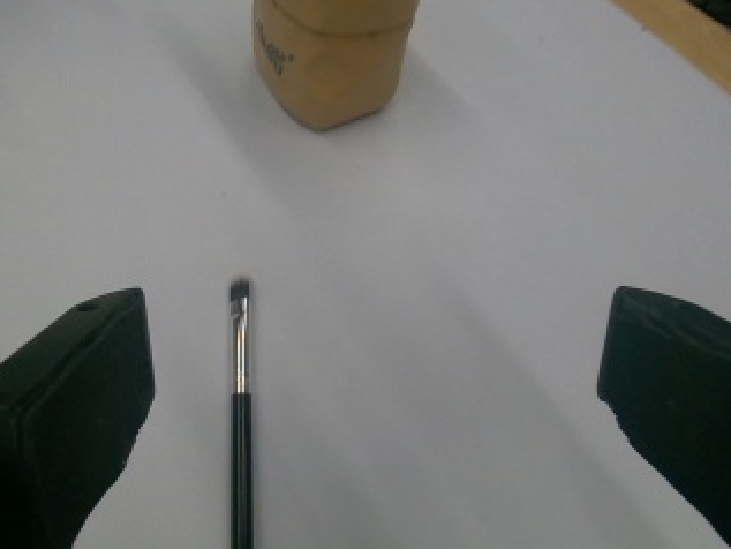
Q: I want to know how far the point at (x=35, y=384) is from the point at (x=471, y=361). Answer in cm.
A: Roughly 18.1 cm.
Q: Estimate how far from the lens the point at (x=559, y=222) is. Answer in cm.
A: That's 26.3 cm.
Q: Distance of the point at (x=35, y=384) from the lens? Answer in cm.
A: That's 6.0 cm.
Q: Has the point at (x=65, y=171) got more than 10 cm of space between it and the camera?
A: Yep
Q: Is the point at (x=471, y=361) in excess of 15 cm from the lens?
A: Yep
